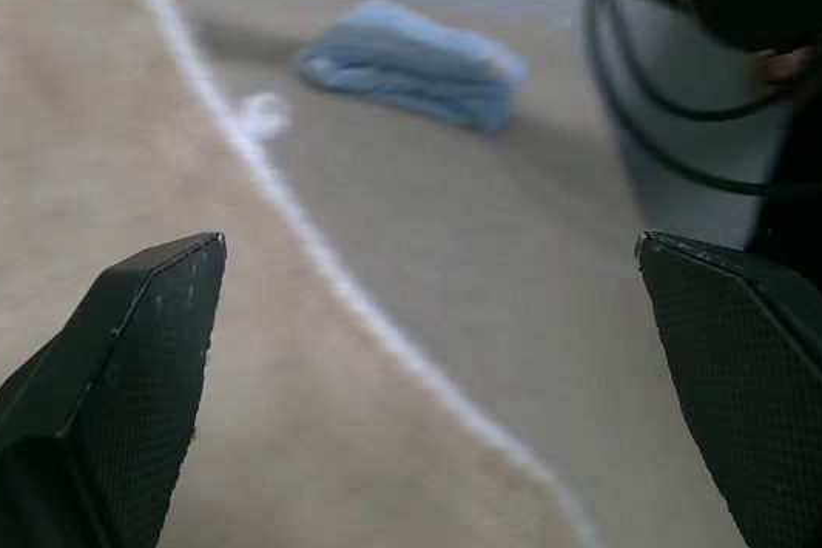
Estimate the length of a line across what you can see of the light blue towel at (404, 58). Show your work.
Real size ≈ 14.1 cm
Endpoints: (322, 36), (514, 87)
Size in the image = √((514 - 322)² + (87 - 36)²) = 199 px
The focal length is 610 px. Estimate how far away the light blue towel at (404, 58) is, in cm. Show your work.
Depth = focal length × real size / size in the image = 610 × 14.1 / 199 = 43.2 cm
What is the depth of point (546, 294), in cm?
27.5
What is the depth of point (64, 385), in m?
0.06
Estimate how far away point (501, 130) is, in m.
0.42
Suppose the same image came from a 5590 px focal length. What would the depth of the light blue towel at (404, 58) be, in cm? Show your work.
Depth = focal length × real size / size in the image = 5590 × 14.1 / 199 = 396.1 cm
